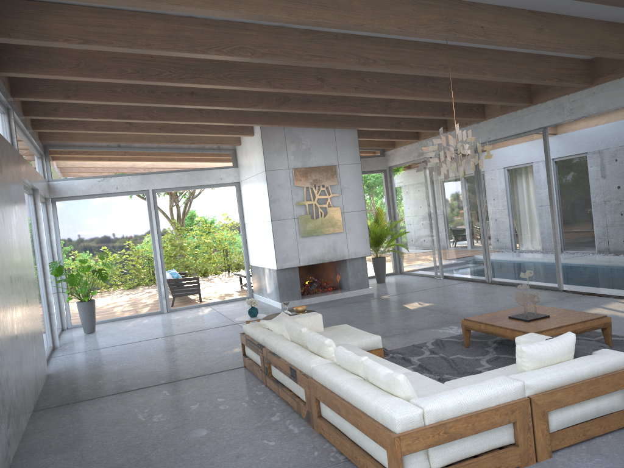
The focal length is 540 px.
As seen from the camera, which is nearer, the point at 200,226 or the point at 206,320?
the point at 206,320

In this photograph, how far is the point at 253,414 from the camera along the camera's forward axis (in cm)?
486

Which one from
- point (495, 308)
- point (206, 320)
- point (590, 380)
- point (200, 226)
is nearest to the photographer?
point (590, 380)

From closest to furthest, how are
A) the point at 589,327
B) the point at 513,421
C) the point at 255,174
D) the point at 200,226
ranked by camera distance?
the point at 513,421
the point at 589,327
the point at 255,174
the point at 200,226

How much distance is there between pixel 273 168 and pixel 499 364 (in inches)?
243

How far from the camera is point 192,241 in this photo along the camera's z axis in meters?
12.0

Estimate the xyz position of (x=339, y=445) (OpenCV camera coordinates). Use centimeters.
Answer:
(20, 151, 387)

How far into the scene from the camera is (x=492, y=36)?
575 centimetres

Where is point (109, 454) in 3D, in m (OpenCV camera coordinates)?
(-1.62, 1.77, 4.32)

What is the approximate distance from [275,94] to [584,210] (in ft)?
29.6

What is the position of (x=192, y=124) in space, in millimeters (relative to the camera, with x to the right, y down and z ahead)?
(-2072, -1913, 9398)

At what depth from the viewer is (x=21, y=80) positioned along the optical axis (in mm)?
7281

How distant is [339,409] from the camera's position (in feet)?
12.4

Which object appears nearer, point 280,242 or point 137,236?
point 280,242

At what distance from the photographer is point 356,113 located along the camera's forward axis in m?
9.07

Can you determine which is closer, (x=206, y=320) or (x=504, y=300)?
(x=504, y=300)

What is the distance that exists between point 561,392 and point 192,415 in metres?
3.20

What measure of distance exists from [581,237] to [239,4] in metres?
11.8

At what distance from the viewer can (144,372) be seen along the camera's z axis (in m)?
6.80

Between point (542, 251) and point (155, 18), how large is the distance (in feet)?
23.5

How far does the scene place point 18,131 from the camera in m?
8.15

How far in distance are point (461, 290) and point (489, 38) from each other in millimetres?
5505

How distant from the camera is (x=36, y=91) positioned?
7343mm
